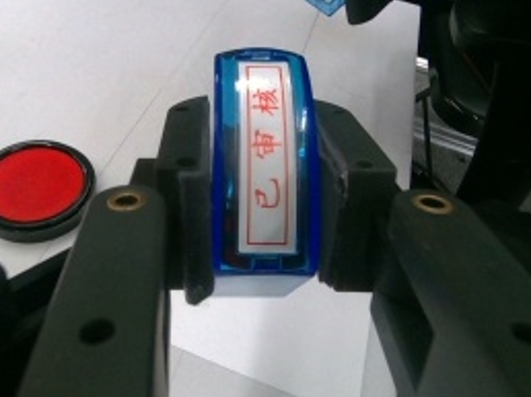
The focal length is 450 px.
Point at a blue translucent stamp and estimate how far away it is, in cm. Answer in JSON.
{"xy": [264, 149], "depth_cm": 10.0}
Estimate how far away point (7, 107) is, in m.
0.31
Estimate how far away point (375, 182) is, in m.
0.09
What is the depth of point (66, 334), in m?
0.05
